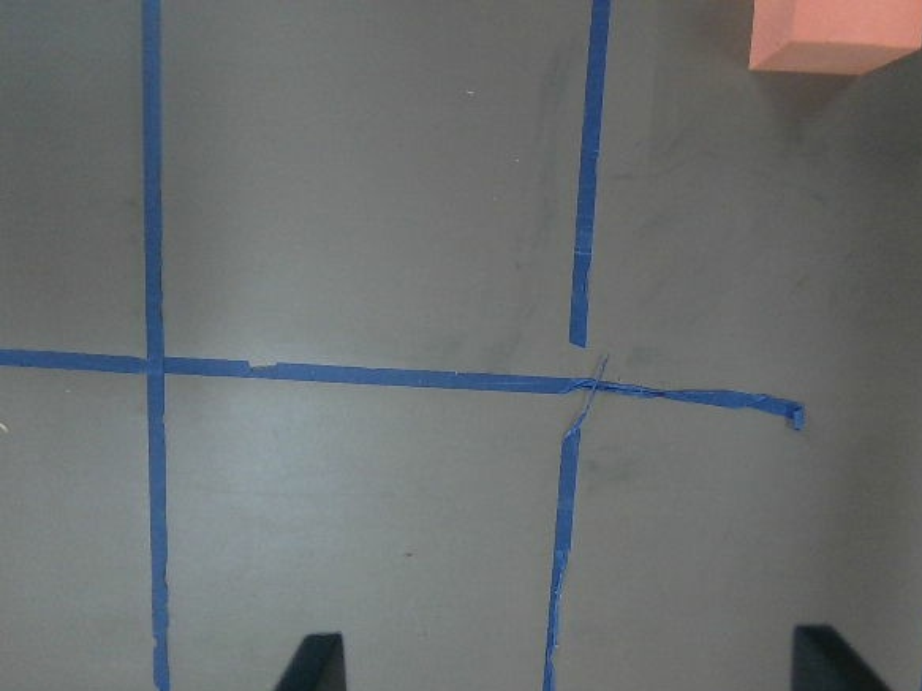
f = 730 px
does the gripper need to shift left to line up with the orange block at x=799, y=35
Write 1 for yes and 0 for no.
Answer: 0
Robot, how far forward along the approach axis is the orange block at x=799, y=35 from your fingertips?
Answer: roughly 7.9 inches
